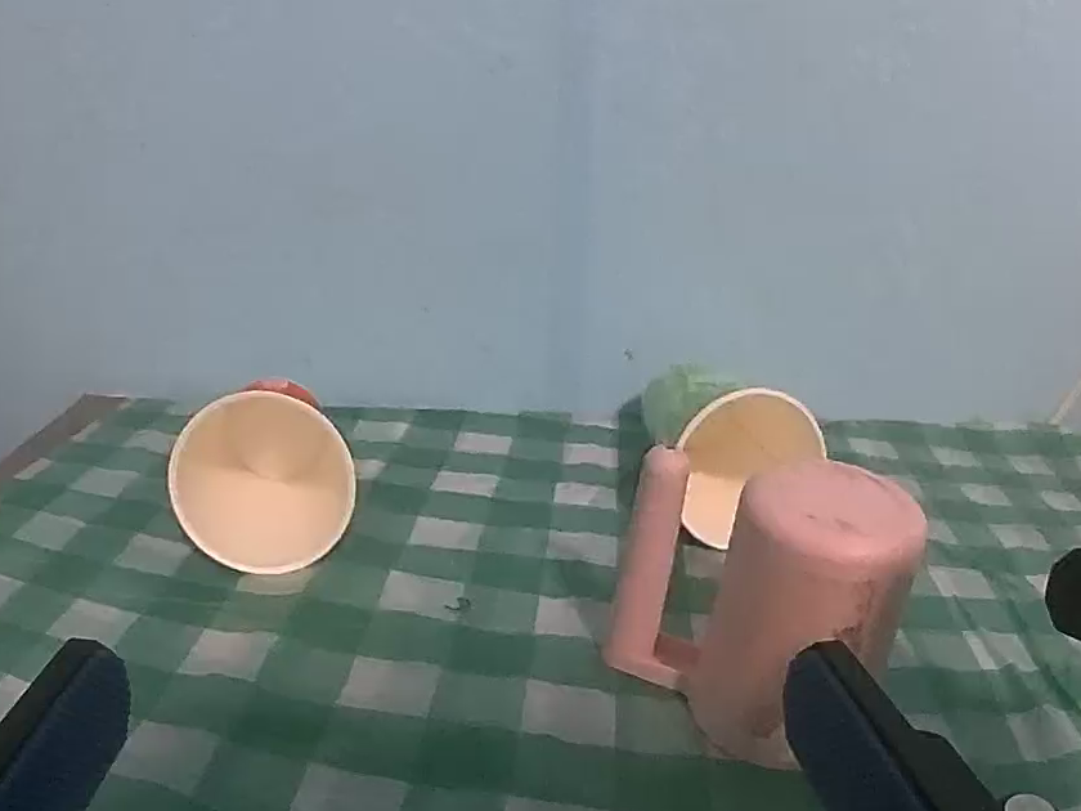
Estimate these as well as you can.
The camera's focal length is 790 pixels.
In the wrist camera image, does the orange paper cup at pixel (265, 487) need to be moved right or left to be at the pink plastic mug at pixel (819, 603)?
Right.
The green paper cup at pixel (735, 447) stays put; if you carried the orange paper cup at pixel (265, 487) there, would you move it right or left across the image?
Right.
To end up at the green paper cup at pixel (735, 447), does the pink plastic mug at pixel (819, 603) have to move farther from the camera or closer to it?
Farther.
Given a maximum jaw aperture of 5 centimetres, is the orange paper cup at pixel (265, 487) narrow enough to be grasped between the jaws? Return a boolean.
False
